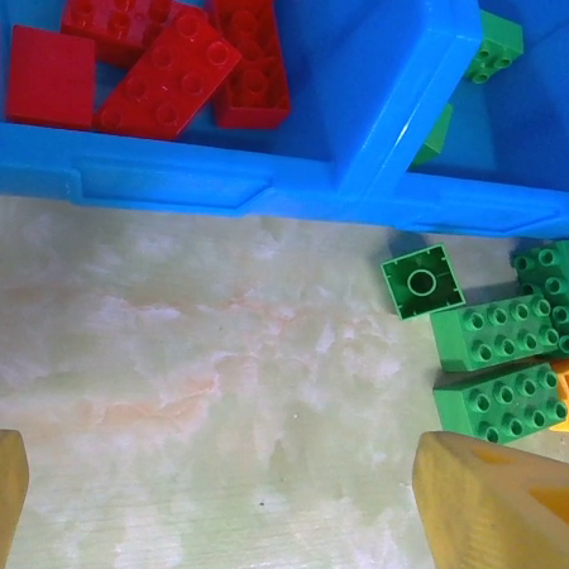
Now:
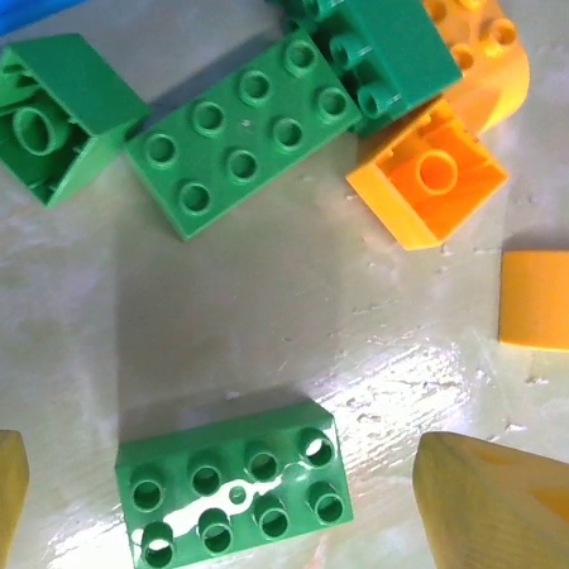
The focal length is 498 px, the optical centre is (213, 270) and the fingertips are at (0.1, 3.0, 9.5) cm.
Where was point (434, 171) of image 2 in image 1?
out of view
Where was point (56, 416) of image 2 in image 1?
[355, 439]
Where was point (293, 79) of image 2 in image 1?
[535, 316]
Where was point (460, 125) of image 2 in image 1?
out of view
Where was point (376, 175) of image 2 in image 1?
[562, 381]
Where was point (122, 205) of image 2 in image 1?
[420, 336]
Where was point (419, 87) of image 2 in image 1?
out of view
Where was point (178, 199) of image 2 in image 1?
[477, 349]
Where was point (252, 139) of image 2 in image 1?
[511, 335]
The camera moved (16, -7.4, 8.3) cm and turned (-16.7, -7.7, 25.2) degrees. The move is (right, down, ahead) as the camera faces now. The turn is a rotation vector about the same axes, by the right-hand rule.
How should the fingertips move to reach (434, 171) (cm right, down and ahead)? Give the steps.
In image 1: out of view, so can't triangulate
Estimated depth ≈ 14.7 cm
Right of the camera = (x - centre x) × depth / focal length = (434 - 213) × 14.7 / 498 = 6.5 cm
Down from the camera = (y - centre y) × depth / focal length = (171 - 270) × 14.7 / 498 = -2.9 cm
From the fingertips = (right, down, depth) - fingertips = (6.5, -2.9, 14.7) - (0.1, 3.0, 9.5) = (6.4, -5.9, 5.2) cm
Is that point where the fingertips would close? no
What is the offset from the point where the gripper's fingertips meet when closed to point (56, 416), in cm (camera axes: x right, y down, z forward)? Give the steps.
In image 1: (355, 439)
Lens distortion: small
Corrected for the turn = (355, 439) rotated by (16.7, 7.7, -25.2) degrees = (452, 206)
Shift in x = 452 - 56 = 396 px
Pixels from centre = 452 - 213 = 239 px
Depth = (focal length × move right - pixels from centre × move ahead) / shift = (498 × 16 - 239 × 8.3) / 396 = (7968 - 1983.7) / 396 = 5984.3 / 396 = 15.1 cm
Right of the camera = (x - centre x) × depth / focal length = (56 - 213) × 15.1 / 498 = -4.8 cm
Down from the camera = (y - centre y) × depth / focal length = (416 - 270) × 15.1 / 498 = 4.4 cm
From the fingertips = (right, down, depth) - fingertips = (-4.8, 4.4, 15.1) - (0.1, 3.0, 9.5) = (-4.9, 1.4, 5.6) cm
Is that point where the fingertips would close? no
